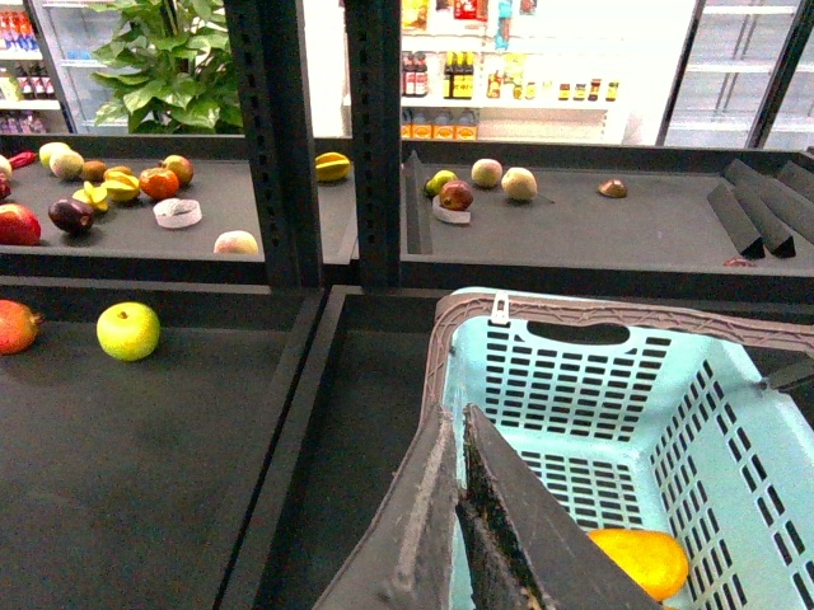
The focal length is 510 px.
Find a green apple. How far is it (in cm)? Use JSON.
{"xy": [129, 332], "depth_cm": 71.7}
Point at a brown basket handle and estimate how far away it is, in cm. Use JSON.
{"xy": [612, 315], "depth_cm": 33.0}
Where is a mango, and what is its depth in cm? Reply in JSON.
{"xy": [641, 559], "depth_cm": 43.6}
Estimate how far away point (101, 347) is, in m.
0.774
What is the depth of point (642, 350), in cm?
52.9
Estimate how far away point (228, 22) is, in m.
0.600
